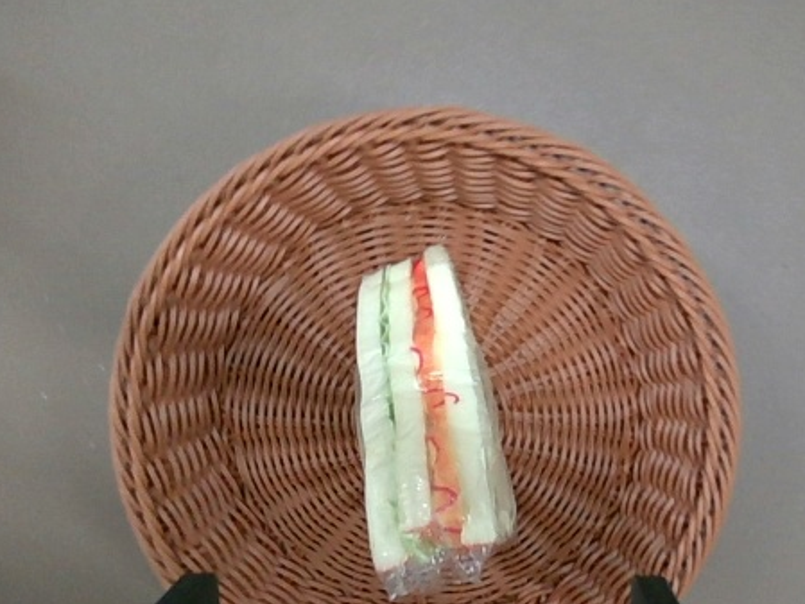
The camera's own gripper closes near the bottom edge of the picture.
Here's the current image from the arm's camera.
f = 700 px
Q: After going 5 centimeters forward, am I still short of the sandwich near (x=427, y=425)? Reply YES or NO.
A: YES
